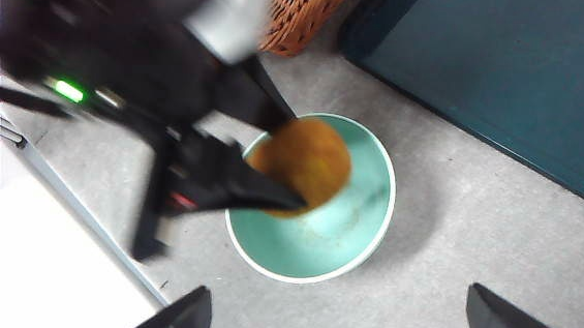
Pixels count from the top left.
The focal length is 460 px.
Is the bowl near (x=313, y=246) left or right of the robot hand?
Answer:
left
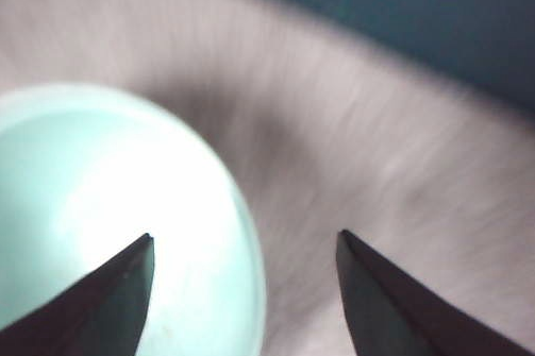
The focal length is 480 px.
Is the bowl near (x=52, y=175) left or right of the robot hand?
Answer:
left
